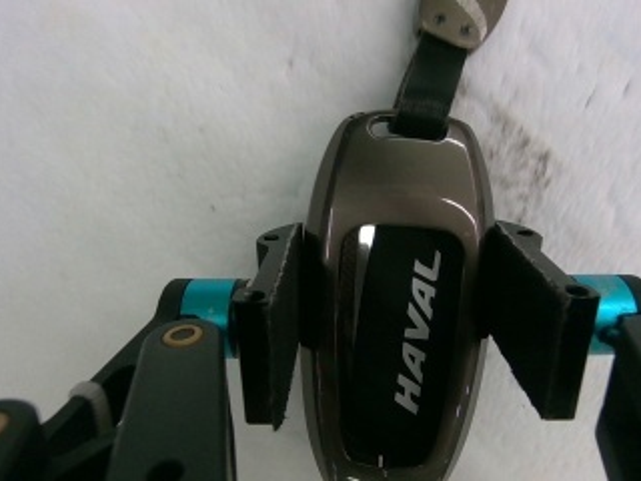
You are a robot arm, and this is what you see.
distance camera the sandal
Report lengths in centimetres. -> Not visible.
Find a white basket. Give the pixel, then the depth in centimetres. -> Not in the image.
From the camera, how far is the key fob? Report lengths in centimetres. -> Approx. 8.2 cm.
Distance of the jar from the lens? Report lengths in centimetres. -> No jar in view.
